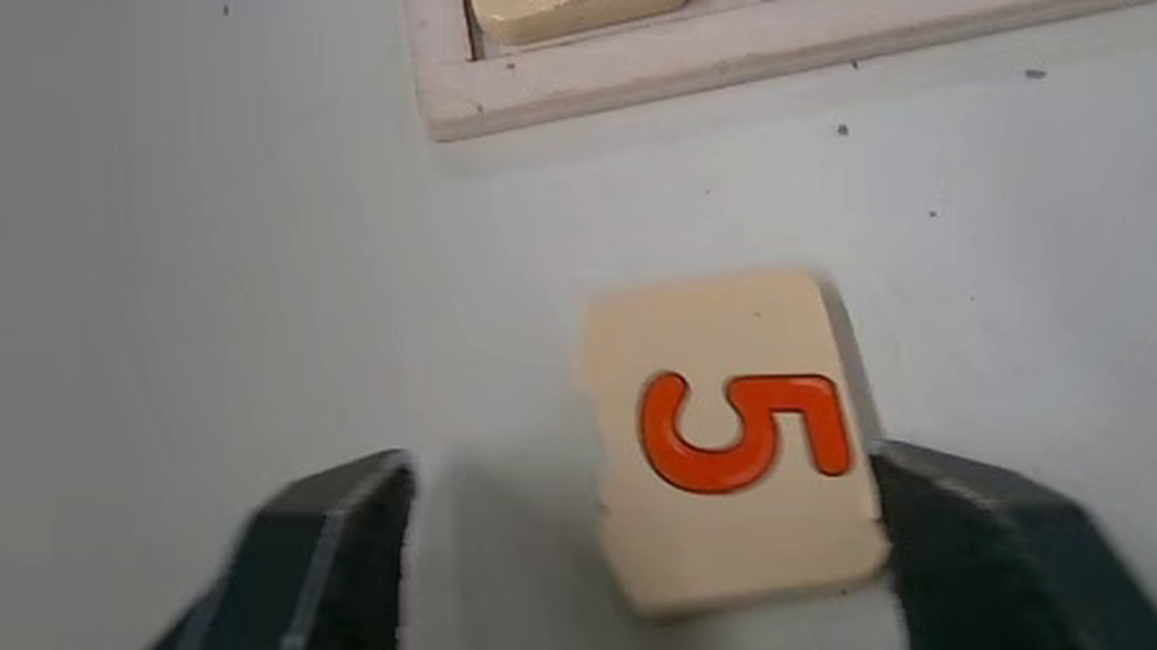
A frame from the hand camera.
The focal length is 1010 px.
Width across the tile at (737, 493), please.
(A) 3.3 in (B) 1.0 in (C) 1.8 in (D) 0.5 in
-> (B) 1.0 in
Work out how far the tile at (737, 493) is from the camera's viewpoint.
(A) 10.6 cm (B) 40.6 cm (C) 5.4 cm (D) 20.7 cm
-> (A) 10.6 cm
